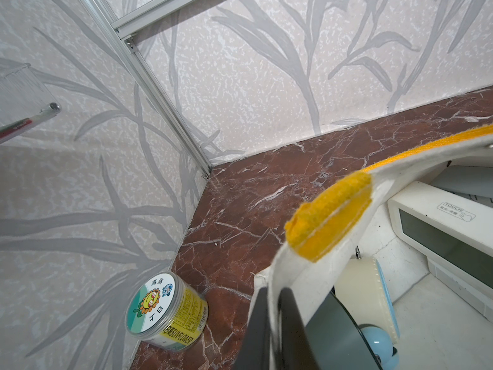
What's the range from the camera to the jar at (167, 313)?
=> 11.2 inches
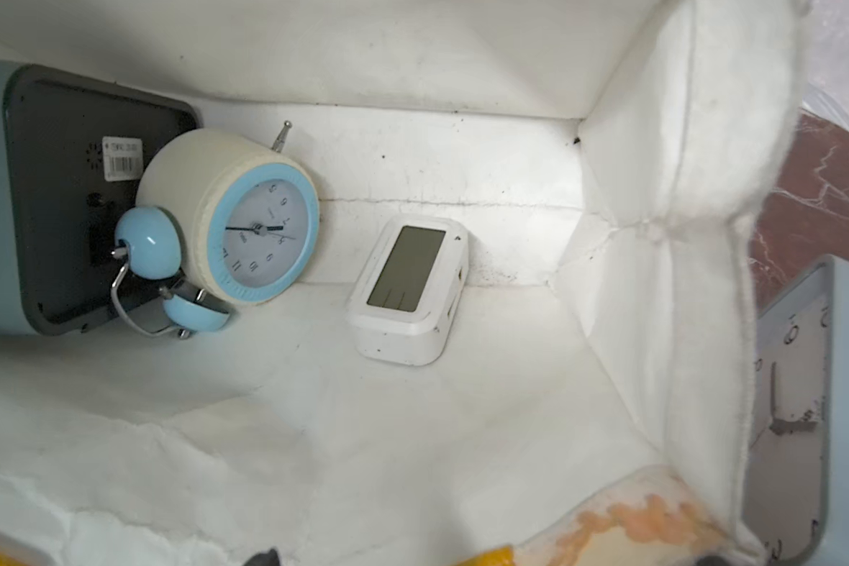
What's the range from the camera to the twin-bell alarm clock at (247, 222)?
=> 9.9 inches
